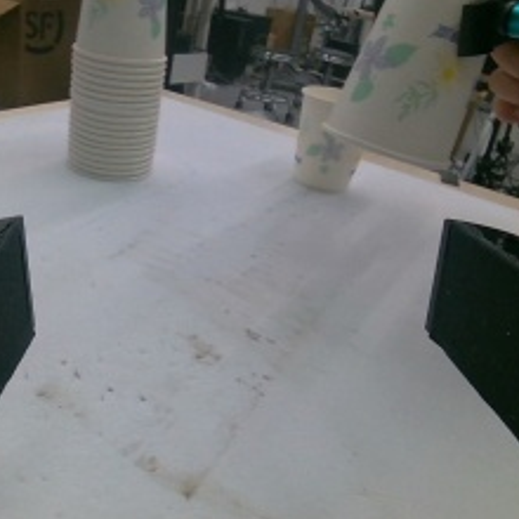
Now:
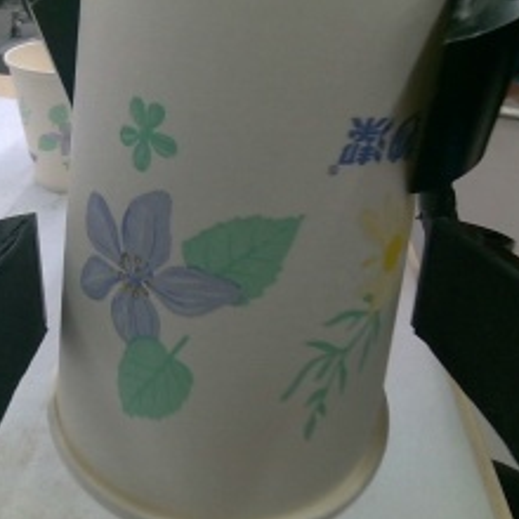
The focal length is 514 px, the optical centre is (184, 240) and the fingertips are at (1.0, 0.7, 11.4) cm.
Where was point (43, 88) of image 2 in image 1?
[321, 111]
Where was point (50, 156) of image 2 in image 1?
[312, 160]
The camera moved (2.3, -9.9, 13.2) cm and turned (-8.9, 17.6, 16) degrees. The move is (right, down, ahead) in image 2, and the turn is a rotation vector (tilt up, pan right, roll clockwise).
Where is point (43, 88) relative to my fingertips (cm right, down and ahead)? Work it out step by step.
In image 1: (321, 111)
Lens distortion: small
Without the rotation = (321, 111) rotated by (8.9, -17.6, -16) degrees = (111, 14)
Shift in y = 14 - 88 = -74 px
Pixels from centre = 14 - 240 = -226 px
Depth = (focal length * move down - pixels from centre * move ahead) / shift = (514 * (-9.9) - (-226) * 13.2) / (-74) = (-5088.6 - (-2983.2)) / (-74) = -2105.4 / (-74) = 28.5 cm
Right of the camera = (x - centre x) * depth / focal length = (43 - 184) * 28.5 / 514 = -7.8 cm
Down from the camera = (y - centre y) * depth / focal length = (88 - 240) * 28.5 / 514 = -8.4 cm
Offset = (right, down, depth) - fingertips = (-7.8, -8.4, 28.5) - (1.0, 0.7, 11.4) = (-8.8, -9.1, 17.1) cm
Is that point where the fingertips would close? no
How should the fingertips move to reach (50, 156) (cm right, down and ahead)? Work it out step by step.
In image 1: (312, 160)
Lens distortion: small
Without the rotation = (312, 160) rotated by (8.9, -17.6, -16) degrees = (116, 67)
Shift in y = 67 - 156 = -89 px
Pixels from centre = 67 - 240 = -173 px
Depth = (focal length * move down - pixels from centre * move ahead) / shift = (514 * (-9.9) - (-173) * 13.2) / (-89) = (-5088.6 - (-2283.6)) / (-89) = -2805 / (-89) = 31.5 cm
Right of the camera = (x - centre x) * depth / focal length = (50 - 184) * 31.5 / 514 = -8.2 cm
Down from the camera = (y - centre y) * depth / focal length = (156 - 240) * 31.5 / 514 = -5.1 cm
Offset = (right, down, depth) - fingertips = (-8.2, -5.1, 31.5) - (1.0, 0.7, 11.4) = (-9.2, -5.8, 20.1) cm
Is that point where the fingertips would close? no
